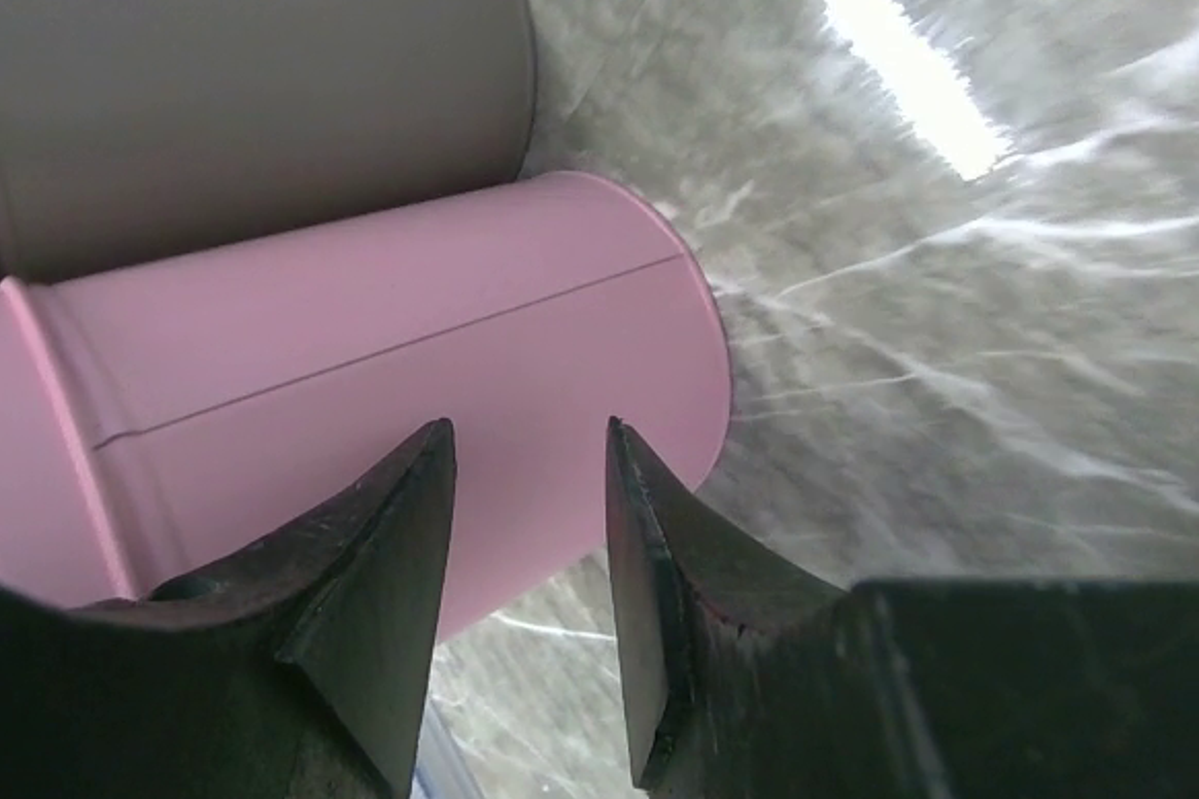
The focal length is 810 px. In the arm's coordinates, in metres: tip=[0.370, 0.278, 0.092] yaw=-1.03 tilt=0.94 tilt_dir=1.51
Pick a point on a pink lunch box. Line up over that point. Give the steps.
Pink lunch box: at (97, 435)
Where the gripper would land: (770, 335)
Gap right in the picture: about -0.030 m
Gap up in the picture: about 0.011 m, ignoring height (the point only appears below the landing spot because of the viewpoint)
Picture right, in the arm's axes = (cos(yaw), sin(yaw)) = (cos(-1.03), sin(-1.03)) = (0.515, -0.857)
Picture up, in the arm's axes = (-sin(yaw), cos(yaw)) = (0.857, 0.515)
Move = gap right * picture right + gap up * picture up = -0.030 * (0.515, -0.857) + 0.011 * (0.857, 0.515) = (-0.006, 0.031) m
Target = tip + move = (0.370, 0.278) + (-0.006, 0.031) = (0.364, 0.309) m
Length of the move = sqrt((-0.006)^2 + 0.031^2) = 0.032 m
Lined up before moving (within 0.02 m)? 0.032 >= 0.02, so no
